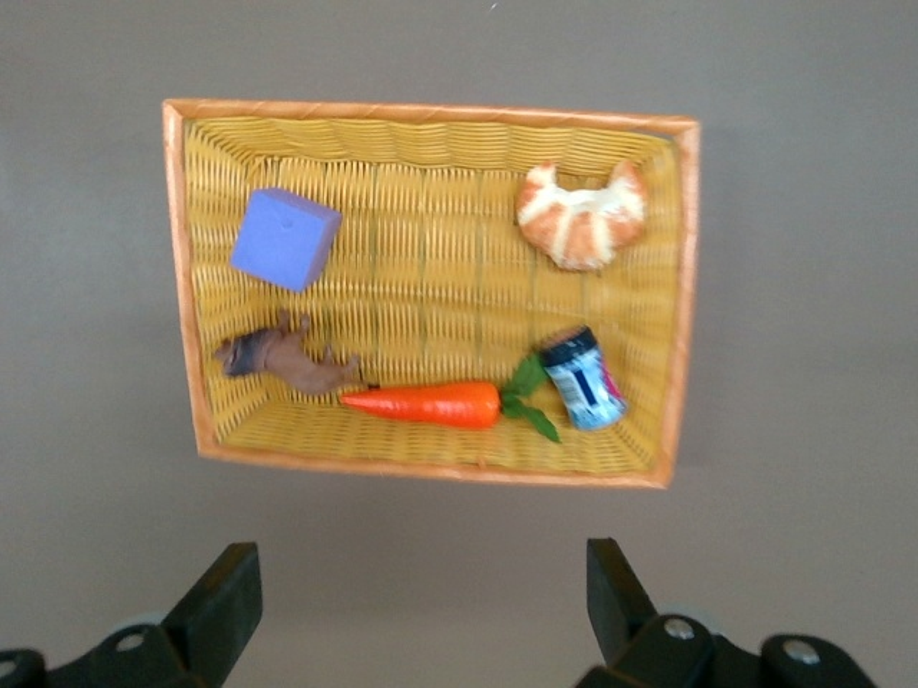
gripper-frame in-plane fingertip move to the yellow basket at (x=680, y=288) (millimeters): 180 to the right and 73 up
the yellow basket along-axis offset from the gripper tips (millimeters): 267
